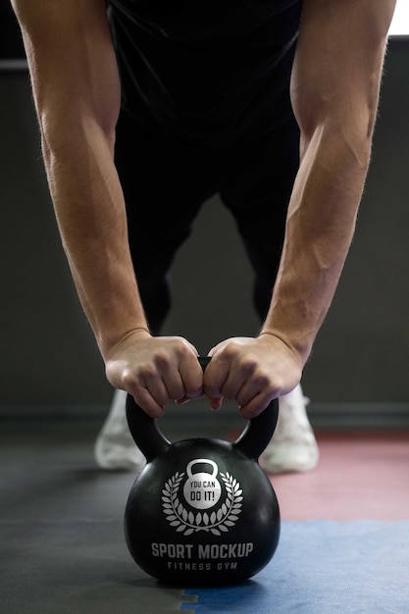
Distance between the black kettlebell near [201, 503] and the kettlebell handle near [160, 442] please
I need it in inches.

4.0

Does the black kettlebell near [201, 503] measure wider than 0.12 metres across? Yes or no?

Yes

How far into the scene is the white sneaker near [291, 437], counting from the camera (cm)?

235.8

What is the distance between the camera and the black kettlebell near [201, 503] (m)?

1.458

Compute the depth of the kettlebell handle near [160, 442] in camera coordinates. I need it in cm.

152.3

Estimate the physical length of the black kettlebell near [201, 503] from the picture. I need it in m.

0.256

